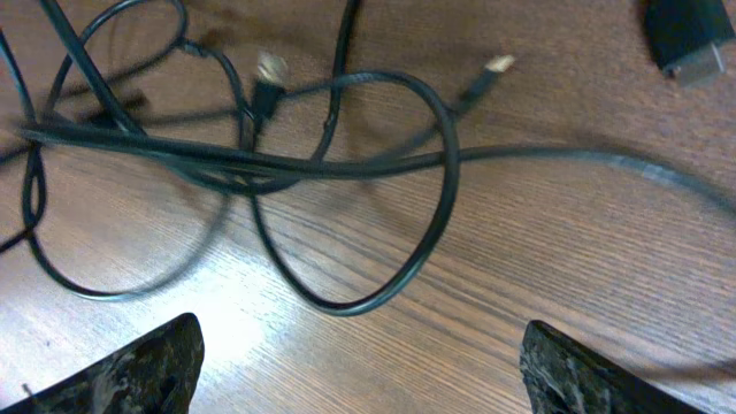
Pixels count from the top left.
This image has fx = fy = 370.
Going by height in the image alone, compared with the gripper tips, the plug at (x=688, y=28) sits higher.
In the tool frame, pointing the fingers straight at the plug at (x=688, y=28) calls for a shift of 11.7 centimetres to the right and 7.4 centimetres up.
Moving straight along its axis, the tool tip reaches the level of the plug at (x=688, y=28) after 7.8 centimetres.
